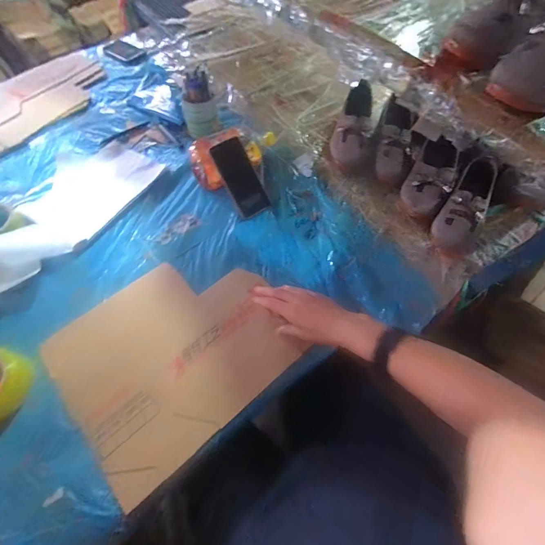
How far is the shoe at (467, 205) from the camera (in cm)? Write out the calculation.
Opposite edges: (494, 160), (442, 251)
Actual size across the line of sight ≈ 20.2 cm
Size in the image = √((494 - 442)² + (251 - 160)²) = 105 px
Focal length ≈ 290 px
Depth = focal length · actual size / size in the image = 290 · 20.2 / 105 = 55.8 cm
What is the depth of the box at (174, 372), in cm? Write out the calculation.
Opposite edges: (72, 419), (264, 281)
Actual size across the line of sight ≈ 41.7 cm
Size in the image = √((264 - 72)² + (419 - 281)²) = 236 px
Depth = focal length · actual size / size in the image = 290 · 41.7 / 236 = 51.2 cm
